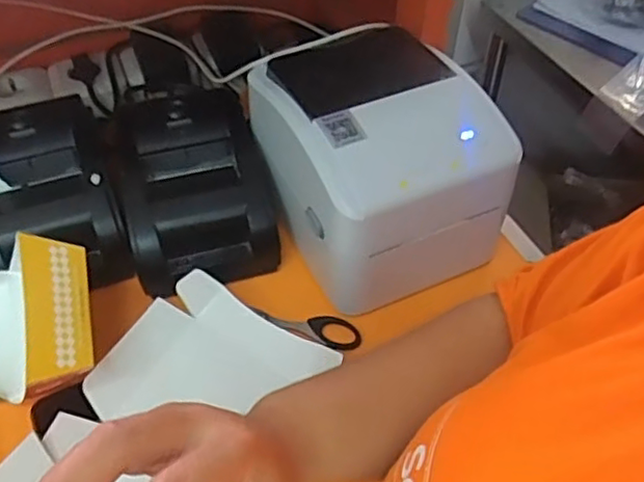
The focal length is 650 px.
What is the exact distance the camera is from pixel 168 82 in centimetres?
70.7

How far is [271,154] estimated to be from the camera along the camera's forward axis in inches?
23.12

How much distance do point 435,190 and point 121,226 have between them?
282 mm

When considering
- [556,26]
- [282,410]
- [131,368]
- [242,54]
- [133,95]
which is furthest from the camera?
[556,26]

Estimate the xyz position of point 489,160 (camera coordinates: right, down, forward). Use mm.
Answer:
(130, -63, 507)

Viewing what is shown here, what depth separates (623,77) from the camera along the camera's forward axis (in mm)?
788

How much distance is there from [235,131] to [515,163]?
0.254 metres

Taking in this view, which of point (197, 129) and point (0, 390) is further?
point (197, 129)

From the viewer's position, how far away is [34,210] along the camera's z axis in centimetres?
56.6

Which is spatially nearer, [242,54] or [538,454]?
[538,454]

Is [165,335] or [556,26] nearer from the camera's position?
[165,335]

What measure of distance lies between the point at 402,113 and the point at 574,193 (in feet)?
2.751

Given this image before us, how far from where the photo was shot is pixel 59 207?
0.568 meters

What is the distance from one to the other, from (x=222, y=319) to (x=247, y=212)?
9.9 cm

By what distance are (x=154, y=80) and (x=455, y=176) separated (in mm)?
381

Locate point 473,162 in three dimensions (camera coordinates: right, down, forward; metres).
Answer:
(0.116, -0.060, 0.502)

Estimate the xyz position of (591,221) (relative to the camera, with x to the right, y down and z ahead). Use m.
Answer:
(0.472, -0.034, 1.143)

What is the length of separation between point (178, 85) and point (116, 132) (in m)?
0.137

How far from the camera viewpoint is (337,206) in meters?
0.480

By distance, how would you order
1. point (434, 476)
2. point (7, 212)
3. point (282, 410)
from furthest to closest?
1. point (7, 212)
2. point (282, 410)
3. point (434, 476)

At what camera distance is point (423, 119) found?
517 mm

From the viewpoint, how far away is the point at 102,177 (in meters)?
0.575

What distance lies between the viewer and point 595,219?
45.17 inches
